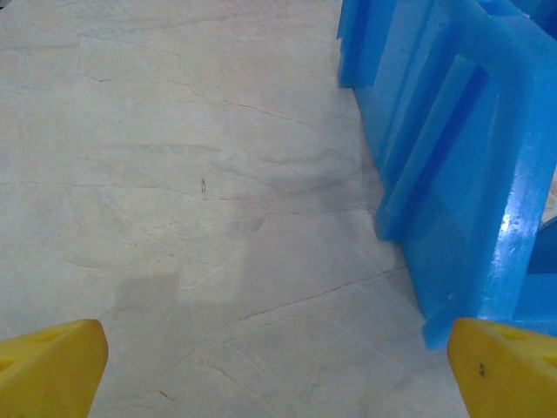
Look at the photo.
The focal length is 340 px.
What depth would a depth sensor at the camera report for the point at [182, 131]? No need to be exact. 225 millimeters.
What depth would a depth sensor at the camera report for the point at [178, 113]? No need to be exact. 237 millimeters.
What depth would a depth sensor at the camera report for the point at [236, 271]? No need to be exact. 165 millimeters.
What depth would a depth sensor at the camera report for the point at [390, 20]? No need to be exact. 167 millimeters.
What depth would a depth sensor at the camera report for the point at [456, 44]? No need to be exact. 99 millimeters.
